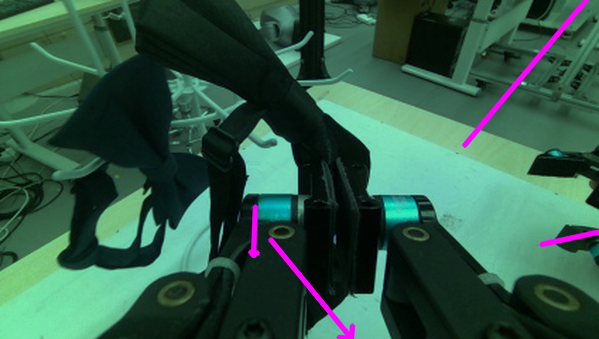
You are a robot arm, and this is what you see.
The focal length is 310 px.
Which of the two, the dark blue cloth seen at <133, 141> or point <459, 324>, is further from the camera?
The dark blue cloth seen at <133, 141> is further away.
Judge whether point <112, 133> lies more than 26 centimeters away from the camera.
no
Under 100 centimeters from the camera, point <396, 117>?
yes
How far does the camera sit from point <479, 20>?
It's 158.2 centimeters away.
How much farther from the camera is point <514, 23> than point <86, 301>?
Roughly 168.1 centimeters.
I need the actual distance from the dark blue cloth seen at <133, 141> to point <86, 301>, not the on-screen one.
roughly 26.4 centimeters
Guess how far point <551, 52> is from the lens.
That's 214.5 centimeters.
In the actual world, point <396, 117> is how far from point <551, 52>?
Looks like 237.0 centimeters.
